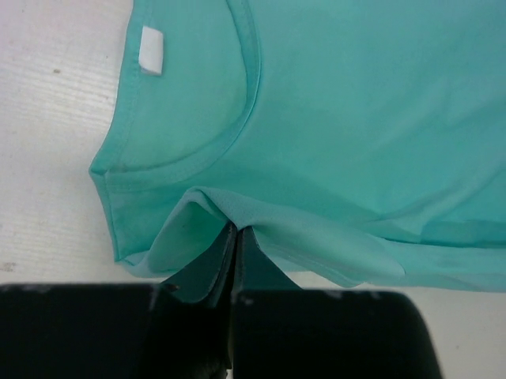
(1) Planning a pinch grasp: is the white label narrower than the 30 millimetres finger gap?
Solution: Yep.
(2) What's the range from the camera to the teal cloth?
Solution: Around 256 millimetres.
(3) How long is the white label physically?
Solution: I'd put the white label at 29 millimetres.
